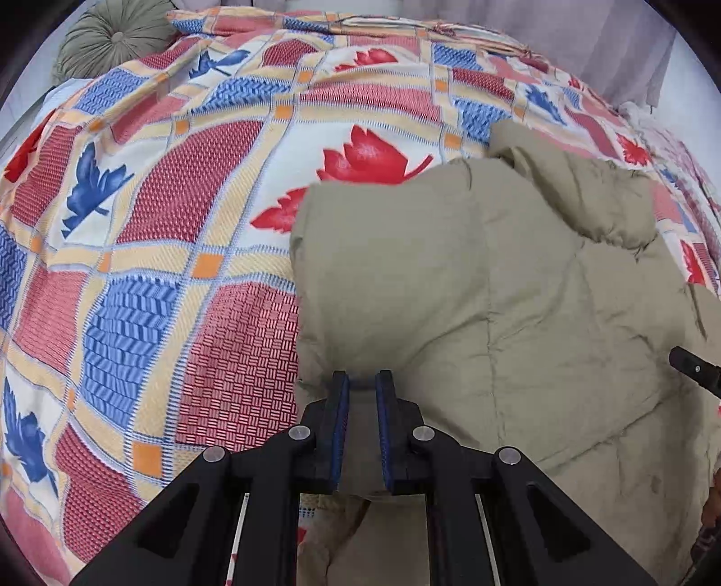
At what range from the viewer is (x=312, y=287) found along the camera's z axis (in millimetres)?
127

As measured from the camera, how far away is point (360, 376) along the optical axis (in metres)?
0.122

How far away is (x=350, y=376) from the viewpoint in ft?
0.400

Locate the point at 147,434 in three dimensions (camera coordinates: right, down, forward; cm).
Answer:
(-11.1, 6.5, 10.0)

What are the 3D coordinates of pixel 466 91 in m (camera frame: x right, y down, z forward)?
(0.135, -0.285, 0.265)

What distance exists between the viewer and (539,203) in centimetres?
18.1

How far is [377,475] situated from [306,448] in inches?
2.25

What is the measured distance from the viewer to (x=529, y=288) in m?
0.138

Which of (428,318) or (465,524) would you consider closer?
(465,524)

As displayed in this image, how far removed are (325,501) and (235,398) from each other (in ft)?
0.224

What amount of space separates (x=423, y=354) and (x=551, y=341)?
0.252ft

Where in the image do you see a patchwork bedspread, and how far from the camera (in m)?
[157,225], 0.163 m

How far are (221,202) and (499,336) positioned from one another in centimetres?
20.2

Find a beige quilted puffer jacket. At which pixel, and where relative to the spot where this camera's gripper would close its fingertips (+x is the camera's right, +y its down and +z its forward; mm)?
(517, 280), offset (87, -51, 8)

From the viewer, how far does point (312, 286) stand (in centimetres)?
12.7

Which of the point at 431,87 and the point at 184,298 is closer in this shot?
the point at 184,298

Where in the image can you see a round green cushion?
(112, 38)

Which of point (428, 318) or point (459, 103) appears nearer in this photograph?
point (428, 318)

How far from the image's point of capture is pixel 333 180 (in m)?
0.205

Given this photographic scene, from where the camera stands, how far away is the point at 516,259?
0.472ft
